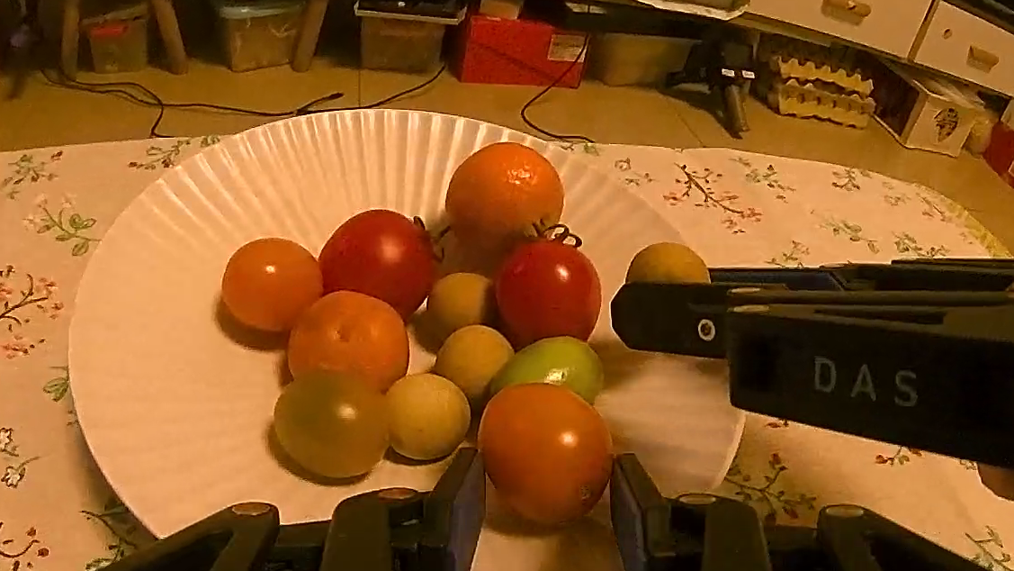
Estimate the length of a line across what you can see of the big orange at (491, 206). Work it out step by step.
Physical size ≈ 4.5 cm
Endpoints: (449, 241), (548, 160)
Size in the image = √((548 - 449)² + (241 - 160)²) = 128 px
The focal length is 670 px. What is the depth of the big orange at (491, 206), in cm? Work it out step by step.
Distance = focal length × physical size / size in the image = 670 × 4.5 / 128 = 23.6 cm
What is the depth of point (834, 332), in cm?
9.5
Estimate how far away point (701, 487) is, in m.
0.166
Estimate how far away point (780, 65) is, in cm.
123.5
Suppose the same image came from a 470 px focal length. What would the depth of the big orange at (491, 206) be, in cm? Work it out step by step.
Distance = focal length × physical size / size in the image = 470 × 4.5 / 128 = 16.5 cm
